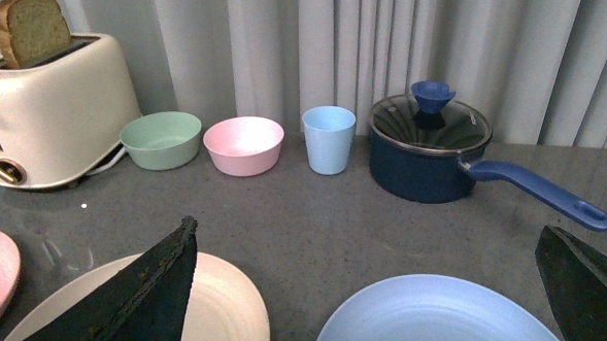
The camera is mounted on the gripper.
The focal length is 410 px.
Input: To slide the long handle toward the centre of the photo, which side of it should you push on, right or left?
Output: Right
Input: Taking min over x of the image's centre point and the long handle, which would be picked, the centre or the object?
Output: The centre
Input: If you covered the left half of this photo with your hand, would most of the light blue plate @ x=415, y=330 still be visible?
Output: Yes
